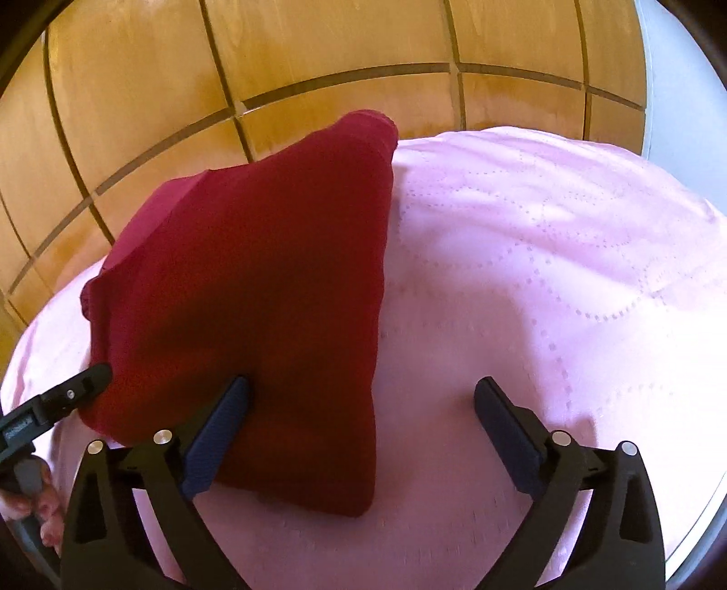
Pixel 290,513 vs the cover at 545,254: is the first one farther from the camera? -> No.
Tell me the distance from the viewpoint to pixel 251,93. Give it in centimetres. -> 30.9 cm.
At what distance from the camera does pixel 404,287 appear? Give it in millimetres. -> 151 mm.
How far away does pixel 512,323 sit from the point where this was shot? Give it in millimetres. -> 123 mm.
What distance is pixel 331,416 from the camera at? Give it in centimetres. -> 9.5 cm.
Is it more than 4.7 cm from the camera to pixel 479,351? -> Yes.
